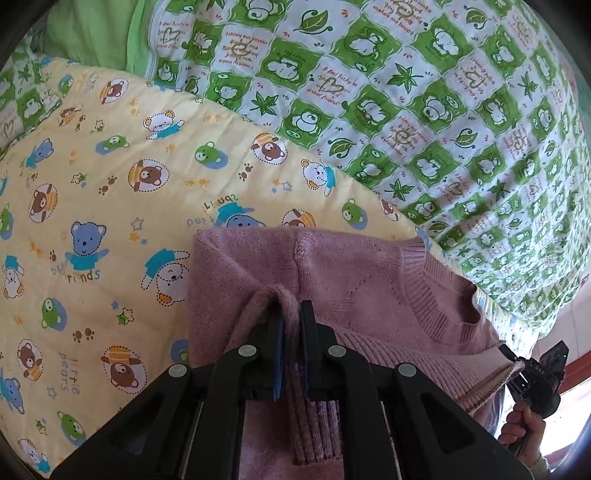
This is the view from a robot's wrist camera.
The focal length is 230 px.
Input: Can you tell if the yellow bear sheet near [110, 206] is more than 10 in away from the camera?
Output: no
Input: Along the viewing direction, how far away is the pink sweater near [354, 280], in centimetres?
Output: approximately 15.6 cm
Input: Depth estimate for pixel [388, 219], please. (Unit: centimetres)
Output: approximately 21.3 cm
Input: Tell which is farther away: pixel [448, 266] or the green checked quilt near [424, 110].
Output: pixel [448, 266]
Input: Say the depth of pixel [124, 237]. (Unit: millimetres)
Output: approximately 115 mm
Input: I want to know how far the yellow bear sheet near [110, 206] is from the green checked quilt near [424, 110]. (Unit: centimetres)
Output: approximately 25.3 cm
